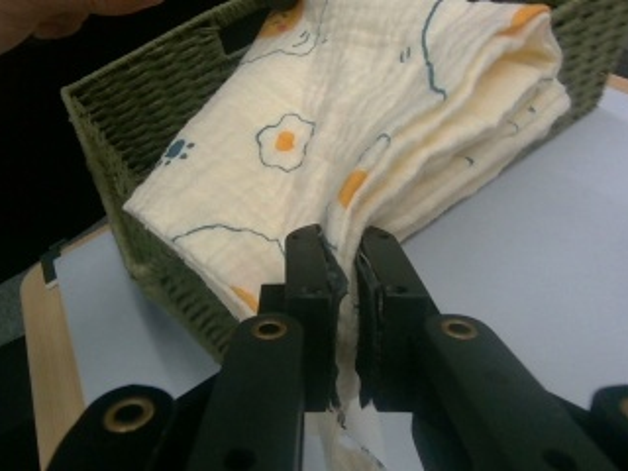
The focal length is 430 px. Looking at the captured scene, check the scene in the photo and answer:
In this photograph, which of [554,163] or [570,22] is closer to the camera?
[570,22]

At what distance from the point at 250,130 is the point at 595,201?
0.883 ft

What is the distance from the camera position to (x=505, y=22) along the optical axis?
0.124 m

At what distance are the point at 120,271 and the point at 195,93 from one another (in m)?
0.194

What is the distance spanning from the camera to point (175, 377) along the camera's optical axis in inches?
11.56

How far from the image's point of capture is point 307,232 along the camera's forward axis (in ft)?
0.354

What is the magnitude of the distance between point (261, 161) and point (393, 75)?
0.056m

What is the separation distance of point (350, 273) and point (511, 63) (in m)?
0.083

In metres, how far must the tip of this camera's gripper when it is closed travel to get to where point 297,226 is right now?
0.024

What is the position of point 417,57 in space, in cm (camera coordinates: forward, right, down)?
(14.0, 3.3, -5.8)

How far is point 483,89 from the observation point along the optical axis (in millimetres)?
124

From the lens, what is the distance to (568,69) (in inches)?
11.90

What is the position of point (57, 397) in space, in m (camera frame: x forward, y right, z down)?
(0.313, -0.193, 0.122)

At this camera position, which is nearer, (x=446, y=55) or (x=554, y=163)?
(x=446, y=55)

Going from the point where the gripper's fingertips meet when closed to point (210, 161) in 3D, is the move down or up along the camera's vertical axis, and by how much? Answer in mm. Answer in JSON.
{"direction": "up", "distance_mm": 35}

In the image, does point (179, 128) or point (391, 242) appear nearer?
point (391, 242)

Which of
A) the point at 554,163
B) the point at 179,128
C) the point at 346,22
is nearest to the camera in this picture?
the point at 346,22

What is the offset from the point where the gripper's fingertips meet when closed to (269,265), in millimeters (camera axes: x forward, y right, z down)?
(16, -18, 3)

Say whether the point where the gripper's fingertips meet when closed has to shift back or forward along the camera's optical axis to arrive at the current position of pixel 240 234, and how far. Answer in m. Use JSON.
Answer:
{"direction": "forward", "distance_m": 0.029}

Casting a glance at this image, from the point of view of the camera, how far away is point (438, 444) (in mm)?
65

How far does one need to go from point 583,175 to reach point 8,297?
5.357 feet

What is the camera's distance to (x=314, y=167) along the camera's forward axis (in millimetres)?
144

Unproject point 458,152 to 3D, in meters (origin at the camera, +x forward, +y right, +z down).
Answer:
(0.123, 0.041, -0.024)

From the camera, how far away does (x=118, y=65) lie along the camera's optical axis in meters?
0.378

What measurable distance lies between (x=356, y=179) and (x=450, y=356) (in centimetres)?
5.5

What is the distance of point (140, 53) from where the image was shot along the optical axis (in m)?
0.382

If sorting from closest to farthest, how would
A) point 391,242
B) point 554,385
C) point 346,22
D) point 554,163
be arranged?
point 391,242 → point 346,22 → point 554,385 → point 554,163
